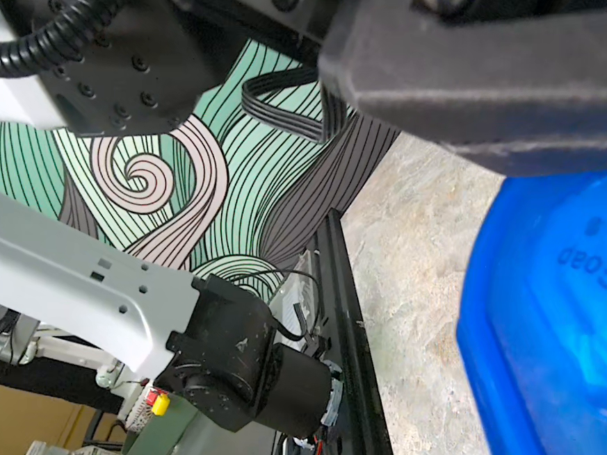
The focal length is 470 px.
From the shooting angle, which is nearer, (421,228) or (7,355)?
(421,228)

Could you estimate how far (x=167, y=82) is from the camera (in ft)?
0.59

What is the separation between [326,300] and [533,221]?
0.47 meters

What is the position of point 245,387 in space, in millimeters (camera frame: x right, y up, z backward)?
(-41, -113, -361)

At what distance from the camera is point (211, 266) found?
72.1 centimetres

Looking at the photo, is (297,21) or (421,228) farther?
(421,228)

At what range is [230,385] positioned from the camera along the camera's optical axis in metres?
0.36

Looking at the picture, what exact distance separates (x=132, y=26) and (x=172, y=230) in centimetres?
54.4

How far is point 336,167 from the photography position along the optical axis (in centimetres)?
65.7

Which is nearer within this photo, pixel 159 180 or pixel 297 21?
pixel 297 21

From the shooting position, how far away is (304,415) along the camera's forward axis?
1.259 ft

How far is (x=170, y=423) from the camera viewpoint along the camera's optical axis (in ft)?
2.59

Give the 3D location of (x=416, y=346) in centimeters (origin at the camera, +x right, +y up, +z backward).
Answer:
(8.8, -8.4, -35.0)

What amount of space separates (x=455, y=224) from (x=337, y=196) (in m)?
0.30

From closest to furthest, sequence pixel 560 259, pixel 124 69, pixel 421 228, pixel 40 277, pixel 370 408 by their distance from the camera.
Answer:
1. pixel 560 259
2. pixel 124 69
3. pixel 40 277
4. pixel 370 408
5. pixel 421 228

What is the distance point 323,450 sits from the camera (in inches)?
14.86

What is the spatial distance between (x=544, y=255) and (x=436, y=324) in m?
0.28

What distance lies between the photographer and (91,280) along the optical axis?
1.077ft

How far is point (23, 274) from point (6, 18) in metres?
0.18

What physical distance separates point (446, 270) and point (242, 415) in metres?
0.19

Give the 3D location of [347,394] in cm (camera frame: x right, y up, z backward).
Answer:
(3.9, -12.9, -38.9)

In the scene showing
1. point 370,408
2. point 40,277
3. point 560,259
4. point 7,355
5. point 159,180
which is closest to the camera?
point 560,259

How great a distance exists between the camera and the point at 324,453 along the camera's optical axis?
37.5cm
